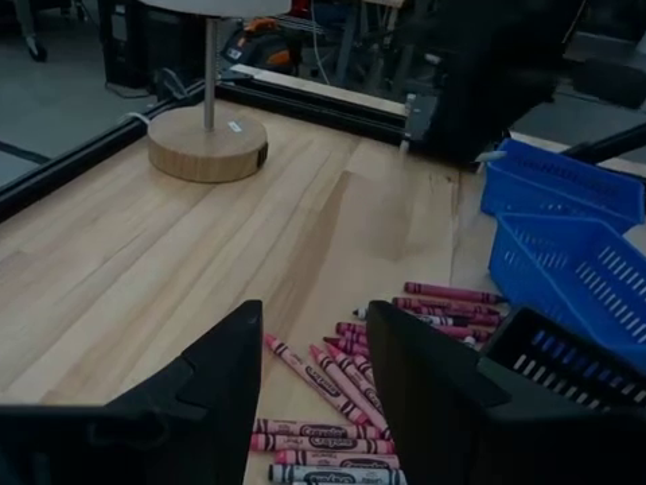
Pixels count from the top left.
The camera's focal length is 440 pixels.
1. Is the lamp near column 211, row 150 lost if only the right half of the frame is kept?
yes
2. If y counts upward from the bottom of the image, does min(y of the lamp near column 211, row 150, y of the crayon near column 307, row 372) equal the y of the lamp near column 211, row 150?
no
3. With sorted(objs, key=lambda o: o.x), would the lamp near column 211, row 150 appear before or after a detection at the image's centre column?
before
